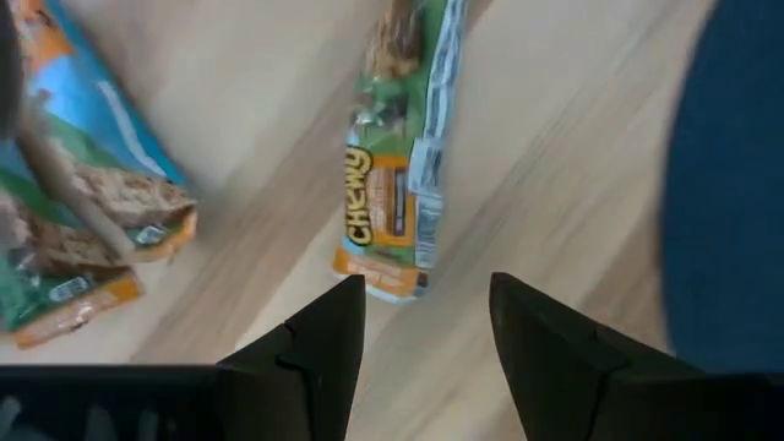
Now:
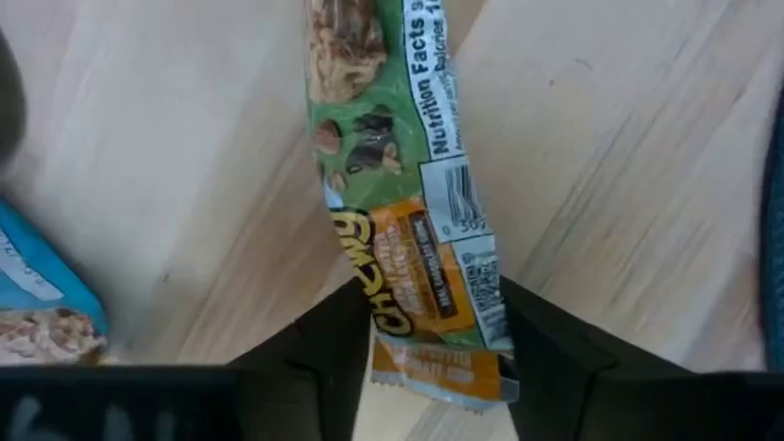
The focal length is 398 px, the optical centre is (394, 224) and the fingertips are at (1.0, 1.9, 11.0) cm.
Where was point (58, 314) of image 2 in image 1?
[166, 180]
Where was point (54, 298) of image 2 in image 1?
[162, 174]
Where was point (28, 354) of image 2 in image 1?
[145, 201]
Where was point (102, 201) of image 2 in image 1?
[199, 116]
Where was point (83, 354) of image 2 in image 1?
[180, 209]
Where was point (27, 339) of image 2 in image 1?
[146, 192]
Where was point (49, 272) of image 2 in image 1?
[159, 161]
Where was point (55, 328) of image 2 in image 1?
[164, 188]
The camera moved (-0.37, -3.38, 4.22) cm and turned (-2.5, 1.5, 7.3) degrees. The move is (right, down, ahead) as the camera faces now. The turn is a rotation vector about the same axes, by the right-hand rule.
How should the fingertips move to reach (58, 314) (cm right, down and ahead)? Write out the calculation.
In image 1: (166, 180)
Lens distortion: small
With the camera's turn undone = (166, 180) rotated by (2.5, -1.5, -7.3) degrees = (146, 192)
Parallax in y = 192 - 314 = -122 px
Pixels from centre = 192 - 224 = -32 px
Depth = (focal length · move down - pixels from centre · move ahead) / parallax = (398 · (-3.38) - (-32) · 4.22) / (-122) = (-1345.24 - (-135.04)) / (-122) = -1210.2 / (-122) = 9.9 cm
Right of the camera ≈ -8.5 cm
Down from the camera ≈ 2.3 cm
From the fingertips = (right, down, depth) - fingertips = (-8.5, 2.3, 9.9) - (1.0, 1.9, 11.0) = (-9.5, 0.4, -1.1) cm
If I closed now, would that point be between the fingertips? no
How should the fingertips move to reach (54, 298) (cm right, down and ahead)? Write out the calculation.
In image 1: (162, 174)
Lens distortion: small
With the camera's turn undone = (162, 174) rotated by (2.5, -1.5, -7.3) degrees = (141, 187)
Parallax in y = 187 - 298 = -111 px
Pixels from centre = 187 - 224 = -37 px
Depth = (focal length · move down - pixels from centre · move ahead) / parallax = (398 · (-3.38) - (-37) · 4.22) / (-111) = (-1345.24 - (-156.14)) / (-111) = -1189.1 / (-111) = 10.7 cm
Right of the camera ≈ -9.3 cm
Down from the camera ≈ 2.0 cm
From the fingertips = (right, down, depth) - fingertips = (-9.3, 2.0, 10.7) - (1.0, 1.9, 11.0) = (-10.3, 0.1, -0.3) cm
If I closed now, would that point be between the fingertips? no
